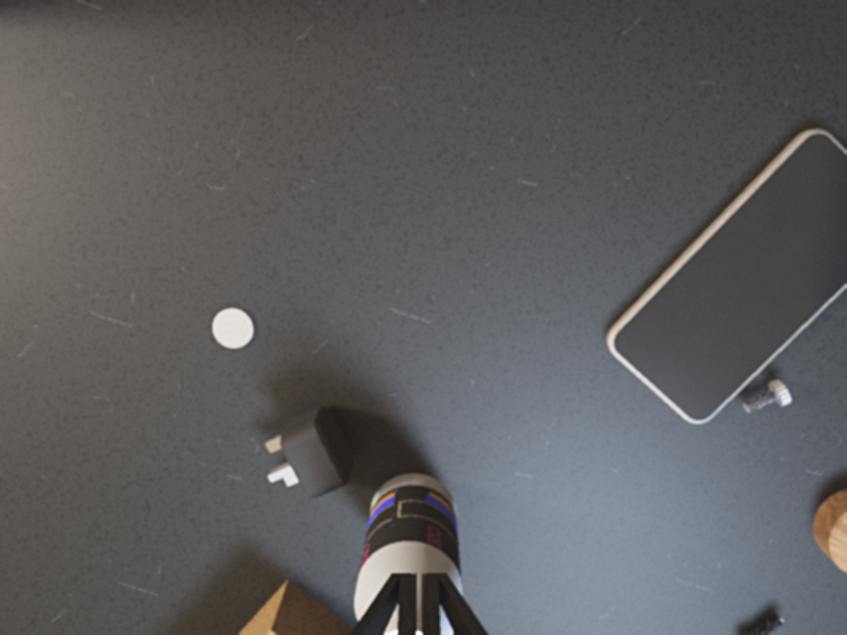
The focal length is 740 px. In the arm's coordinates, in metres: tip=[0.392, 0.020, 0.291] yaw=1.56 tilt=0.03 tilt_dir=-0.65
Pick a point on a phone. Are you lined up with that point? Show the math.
Phone: at (744, 283)
Spot straight below the gripper: (428, 295)
Gap right in the picture ~ 0.169 m
Gap up in the picture ~ 0.008 m
Picture right, in the arm's axes = (cos(yaw), sin(yaw)) = (cos(1.56), sin(1.56)) = (0.011, 1.000)
Picture up, in the arm's axes = (-sin(yaw), cos(yaw)) = (-1.000, 0.011)
Move = gap right * picture right + gap up * picture up = 0.169 * (0.011, 1.000) + 0.008 * (-1.000, 0.011) = (-0.006, 0.169) m
New position = tip + move = (0.392, 0.020) + (-0.006, 0.169) = (0.386, 0.189) m
Length of the move = sqrt((-0.006)**2 + 0.169**2) = 0.169 m
Lined up (within 0.02 m)? 0.169 >= 0.02, so no
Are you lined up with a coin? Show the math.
Coin: at (233, 327)
Spot straight below the gripper: (428, 295)
Gap right in the picture ~ -0.109 m
Gap up in the picture ~ -0.018 m
Picture right, in the arm's axes = (cos(yaw), sin(yaw)) = (cos(1.56), sin(1.56)) = (0.011, 1.000)
Picture up, in the arm's axes = (-sin(yaw), cos(yaw)) = (-1.000, 0.011)
Move = gap right * picture right + gap up * picture up = -0.109 * (0.011, 1.000) + (-0.018) * (-1.000, 0.011) = (0.017, -0.109) m
New position = tip + move = (0.392, 0.020) + (0.017, -0.109) = (0.409, -0.089) m
Length of the move = sqrt(0.017**2 + (-0.109)**2) = 0.110 m
Lined up (within 0.02 m)? 0.110 >= 0.02, so no
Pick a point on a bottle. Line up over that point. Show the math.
Bottle: at (409, 540)
Spot straight below the gripper: (428, 295)
Gap right in the picture ~ -0.009 m
Gap up in the picture ~ -0.105 m
Picture right, in the arm's axes = (cos(yaw), sin(yaw)) = (cos(1.56), sin(1.56)) = (0.011, 1.000)
Picture up, in the arm's axes = (-sin(yaw), cos(yaw)) = (-1.000, 0.011)
Move = gap right * picture right + gap up * picture up = -0.009 * (0.011, 1.000) + (-0.105) * (-1.000, 0.011) = (0.105, -0.010) m
New position = tip + move = (0.392, 0.020) + (0.105, -0.010) = (0.497, 0.010) m
Length of the move = sqrt(0.105**2 + (-0.010)**2) = 0.105 m
Already lined up (within 0.02 m)? 0.105 >= 0.02, so no
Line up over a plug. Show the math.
Plug: at (312, 454)
Spot straight below the gripper: (428, 295)
Gap right in the picture ~ -0.060 m
Gap up in the picture ~ -0.078 m
Picture right, in the arm's axes = (cos(yaw), sin(yaw)) = (cos(1.56), sin(1.56)) = (0.011, 1.000)
Picture up, in the arm's axes = (-sin(yaw), cos(yaw)) = (-1.000, 0.011)
Move = gap right * picture right + gap up * picture up = -0.060 * (0.011, 1.000) + (-0.078) * (-1.000, 0.011) = (0.077, -0.061) m
New position = tip + move = (0.392, 0.020) + (0.077, -0.061) = (0.469, -0.041) m
Length of the move = sqrt(0.077**2 + (-0.061)**2) = 0.098 m
Already lined up (within 0.02 m)? 0.098 >= 0.02, so no
